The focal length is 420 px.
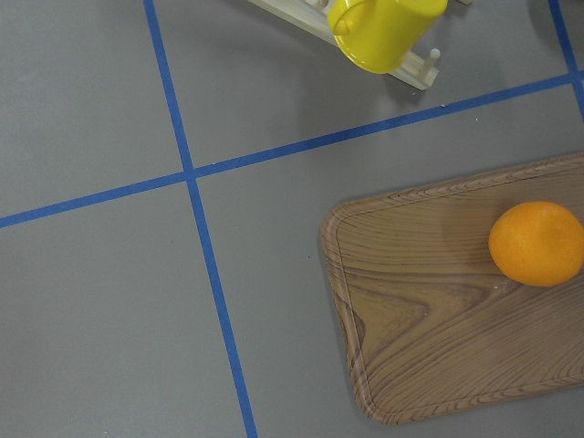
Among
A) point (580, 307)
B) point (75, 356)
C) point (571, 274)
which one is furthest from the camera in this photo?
point (75, 356)

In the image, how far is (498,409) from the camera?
1.342ft

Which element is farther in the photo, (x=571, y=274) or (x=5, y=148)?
(x=5, y=148)

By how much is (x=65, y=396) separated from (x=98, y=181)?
0.22m

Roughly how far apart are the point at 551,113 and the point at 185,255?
0.40m

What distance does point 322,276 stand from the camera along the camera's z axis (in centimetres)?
42.3

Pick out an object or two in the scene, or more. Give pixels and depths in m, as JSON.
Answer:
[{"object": "orange", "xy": [536, 245], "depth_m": 0.347}]

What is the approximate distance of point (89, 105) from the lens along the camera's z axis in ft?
1.44

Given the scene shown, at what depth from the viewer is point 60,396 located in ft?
1.40

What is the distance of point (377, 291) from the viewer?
40.7cm

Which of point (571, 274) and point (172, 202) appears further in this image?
point (172, 202)

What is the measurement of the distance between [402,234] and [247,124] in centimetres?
19.0

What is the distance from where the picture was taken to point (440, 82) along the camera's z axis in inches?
16.88

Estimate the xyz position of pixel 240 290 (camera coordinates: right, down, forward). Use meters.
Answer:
(-0.052, 0.070, 0.425)

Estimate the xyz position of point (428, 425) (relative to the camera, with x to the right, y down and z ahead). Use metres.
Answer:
(0.132, 0.198, 0.409)

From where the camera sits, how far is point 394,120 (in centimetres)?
42.8

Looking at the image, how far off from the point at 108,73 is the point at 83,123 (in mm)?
58

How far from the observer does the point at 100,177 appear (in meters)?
0.43
